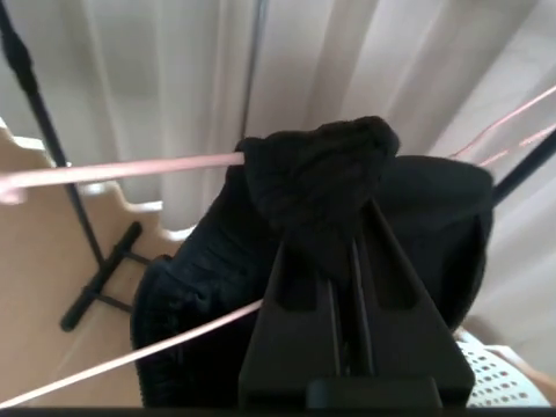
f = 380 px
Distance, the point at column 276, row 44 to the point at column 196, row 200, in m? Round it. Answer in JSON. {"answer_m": 0.7}
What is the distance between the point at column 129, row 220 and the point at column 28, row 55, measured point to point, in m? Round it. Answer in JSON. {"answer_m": 0.7}
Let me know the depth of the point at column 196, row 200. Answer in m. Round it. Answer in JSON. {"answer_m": 1.2}
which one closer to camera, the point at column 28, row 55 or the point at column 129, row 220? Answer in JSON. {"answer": "point at column 28, row 55"}
